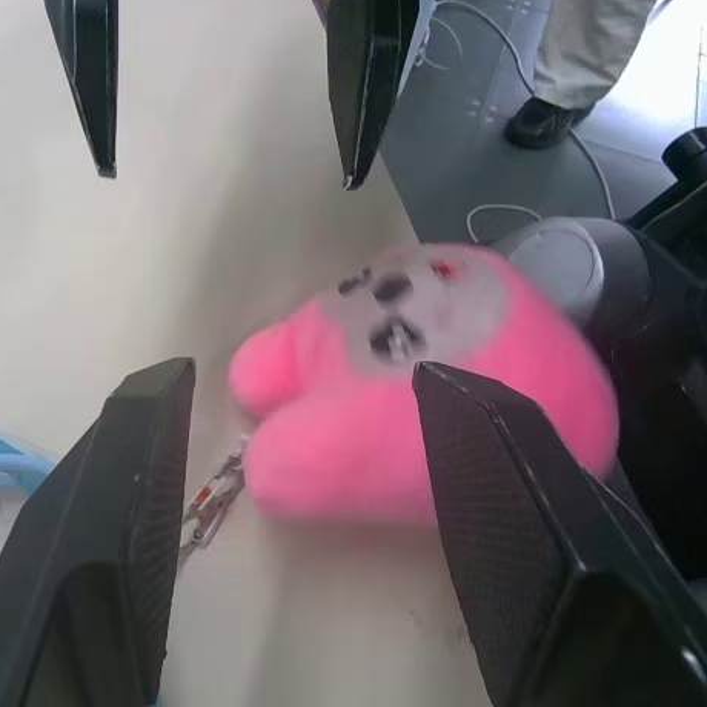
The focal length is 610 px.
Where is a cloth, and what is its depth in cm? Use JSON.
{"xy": [601, 6], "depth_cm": 102.8}
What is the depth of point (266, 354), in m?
0.19
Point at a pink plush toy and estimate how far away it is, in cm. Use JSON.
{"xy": [335, 452], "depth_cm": 15.7}
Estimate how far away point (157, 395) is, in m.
0.08
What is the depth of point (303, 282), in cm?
21.3
